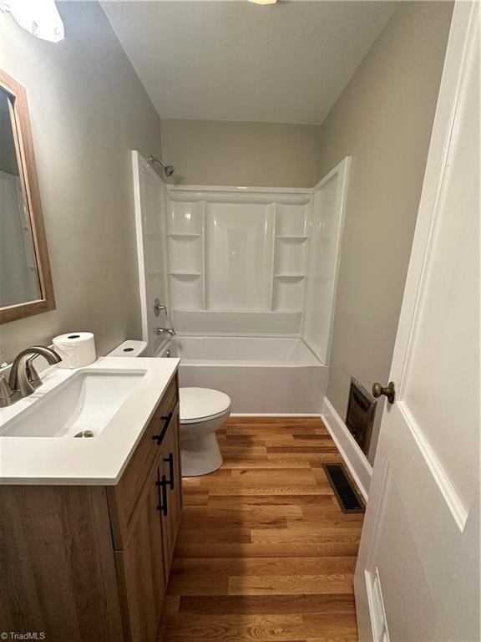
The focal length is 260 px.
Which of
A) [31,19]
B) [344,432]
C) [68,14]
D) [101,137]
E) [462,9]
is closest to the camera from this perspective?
[462,9]

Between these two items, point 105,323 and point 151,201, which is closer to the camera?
point 105,323

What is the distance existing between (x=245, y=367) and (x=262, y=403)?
357 millimetres

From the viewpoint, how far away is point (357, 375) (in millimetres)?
1679

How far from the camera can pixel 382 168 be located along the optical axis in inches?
55.9

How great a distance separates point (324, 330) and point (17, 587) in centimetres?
215

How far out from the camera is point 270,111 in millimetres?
2273

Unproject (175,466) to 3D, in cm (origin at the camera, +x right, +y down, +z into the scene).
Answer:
(-28, 63, 115)

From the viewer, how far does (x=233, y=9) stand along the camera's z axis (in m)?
1.31

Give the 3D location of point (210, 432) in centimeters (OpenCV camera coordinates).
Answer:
(-18, 68, 161)

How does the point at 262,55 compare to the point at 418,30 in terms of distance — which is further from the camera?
the point at 262,55

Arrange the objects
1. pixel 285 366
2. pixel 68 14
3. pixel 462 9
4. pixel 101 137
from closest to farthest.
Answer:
pixel 462 9 < pixel 68 14 < pixel 101 137 < pixel 285 366

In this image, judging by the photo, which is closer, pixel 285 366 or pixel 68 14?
pixel 68 14

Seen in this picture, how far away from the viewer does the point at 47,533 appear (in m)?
0.56

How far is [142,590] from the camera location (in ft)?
2.41

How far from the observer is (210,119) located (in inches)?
95.6

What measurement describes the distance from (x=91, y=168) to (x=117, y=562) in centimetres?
156

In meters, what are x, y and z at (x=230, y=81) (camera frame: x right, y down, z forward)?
(-0.07, -1.69, 1.87)

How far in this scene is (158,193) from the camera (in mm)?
2428

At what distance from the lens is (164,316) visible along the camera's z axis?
106 inches

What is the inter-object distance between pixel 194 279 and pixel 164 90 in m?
1.59

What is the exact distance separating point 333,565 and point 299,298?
226 cm

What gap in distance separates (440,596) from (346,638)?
32.6 inches
